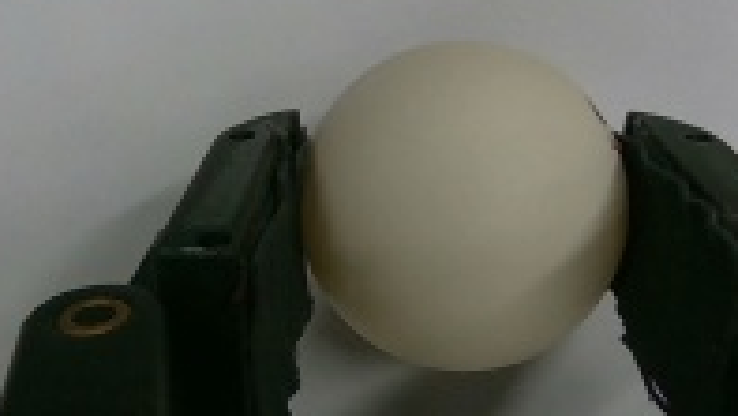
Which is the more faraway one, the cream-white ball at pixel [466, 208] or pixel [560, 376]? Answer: Pixel [560, 376] is the farther one.
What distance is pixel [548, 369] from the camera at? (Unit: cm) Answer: It's about 11.5 centimetres away.
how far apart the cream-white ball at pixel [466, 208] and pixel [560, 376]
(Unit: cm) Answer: I get 5.2 centimetres.
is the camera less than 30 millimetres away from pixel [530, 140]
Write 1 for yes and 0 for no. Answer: 0
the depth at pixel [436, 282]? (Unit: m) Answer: Depth: 0.074 metres.
